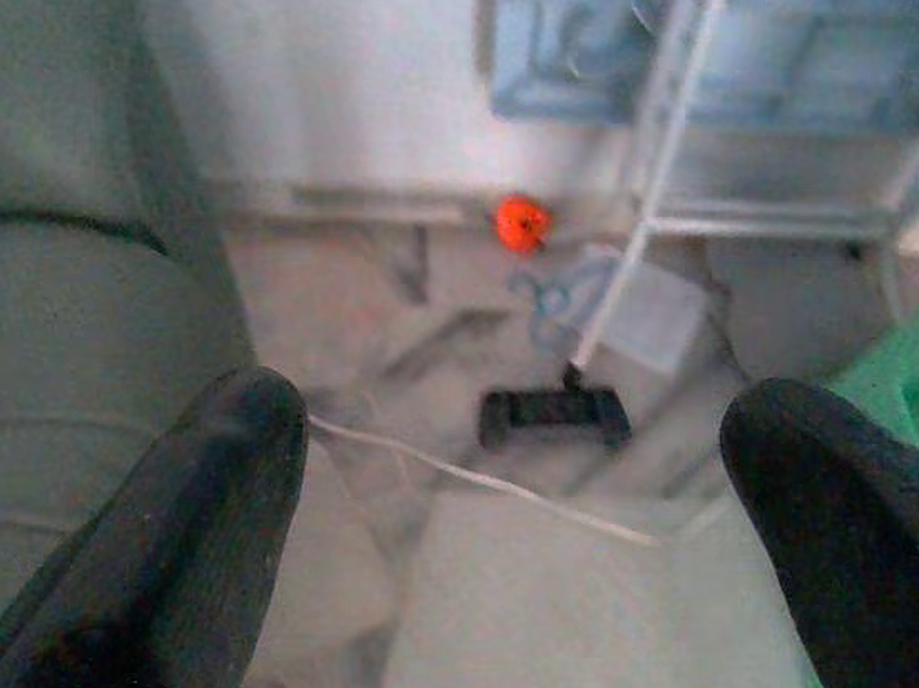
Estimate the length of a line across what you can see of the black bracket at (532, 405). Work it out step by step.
True size ~ 19.7 cm
Edge pixels: (480, 405), (622, 405)
Size in pixels = 622 - 480 = 142 px
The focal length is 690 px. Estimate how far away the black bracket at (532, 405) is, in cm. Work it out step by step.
Depth = focal length * true size / size in pixels = 690 * 19.7 / 142 = 95.7 cm
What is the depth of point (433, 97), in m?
0.99
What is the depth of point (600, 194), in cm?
112.3
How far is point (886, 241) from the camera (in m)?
0.96
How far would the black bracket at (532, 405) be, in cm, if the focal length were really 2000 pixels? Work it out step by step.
Depth = focal length * true size / size in pixels = 2000 * 19.7 / 142 = 277.5 cm
